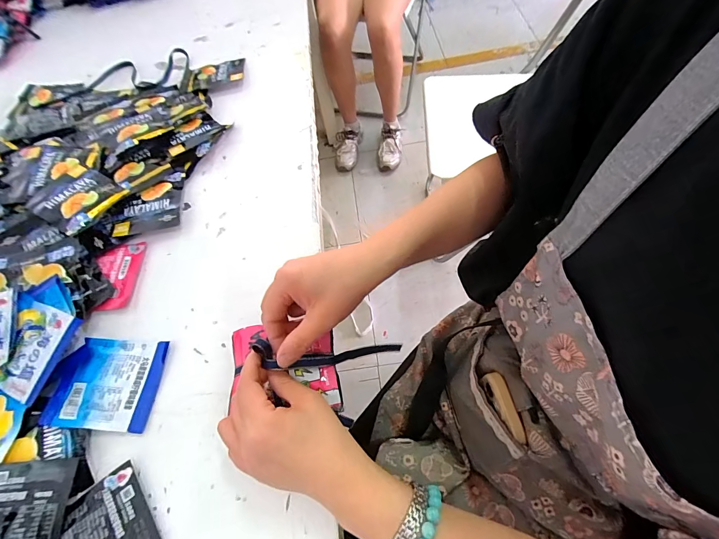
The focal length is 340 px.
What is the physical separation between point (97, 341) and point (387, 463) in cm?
36.1

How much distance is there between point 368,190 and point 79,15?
0.950 m

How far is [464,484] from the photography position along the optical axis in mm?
392

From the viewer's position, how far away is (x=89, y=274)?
407 mm

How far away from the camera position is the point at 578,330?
243 mm

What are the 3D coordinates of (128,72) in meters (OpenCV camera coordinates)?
(-0.430, -0.366, 0.634)

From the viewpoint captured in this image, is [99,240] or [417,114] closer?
[99,240]

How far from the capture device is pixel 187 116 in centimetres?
52.5

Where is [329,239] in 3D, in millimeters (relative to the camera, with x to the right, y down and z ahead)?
(-115, -117, 1316)

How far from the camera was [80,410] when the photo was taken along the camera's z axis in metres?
0.337

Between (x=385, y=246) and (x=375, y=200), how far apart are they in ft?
3.646

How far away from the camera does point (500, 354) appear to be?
0.380 m

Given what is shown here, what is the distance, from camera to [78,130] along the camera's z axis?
0.527 meters

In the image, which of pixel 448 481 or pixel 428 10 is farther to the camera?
pixel 428 10

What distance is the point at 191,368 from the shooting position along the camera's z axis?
353 millimetres

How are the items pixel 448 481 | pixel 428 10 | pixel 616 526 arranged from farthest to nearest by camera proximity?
1. pixel 428 10
2. pixel 448 481
3. pixel 616 526

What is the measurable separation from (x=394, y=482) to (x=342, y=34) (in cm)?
132.3

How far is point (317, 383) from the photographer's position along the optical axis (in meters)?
0.298

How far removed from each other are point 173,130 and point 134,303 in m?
0.264

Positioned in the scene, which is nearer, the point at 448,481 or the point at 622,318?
the point at 622,318

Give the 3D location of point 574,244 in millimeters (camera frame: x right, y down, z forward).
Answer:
(154, -18, 244)

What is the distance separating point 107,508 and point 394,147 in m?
1.379

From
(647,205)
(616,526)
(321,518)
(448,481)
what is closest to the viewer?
(647,205)
